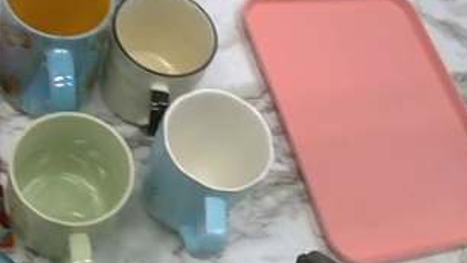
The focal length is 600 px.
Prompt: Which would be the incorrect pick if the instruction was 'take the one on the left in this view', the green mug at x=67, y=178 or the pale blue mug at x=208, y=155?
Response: The pale blue mug.

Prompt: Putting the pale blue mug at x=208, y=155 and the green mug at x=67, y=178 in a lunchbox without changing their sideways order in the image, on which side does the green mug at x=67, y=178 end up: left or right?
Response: Left.

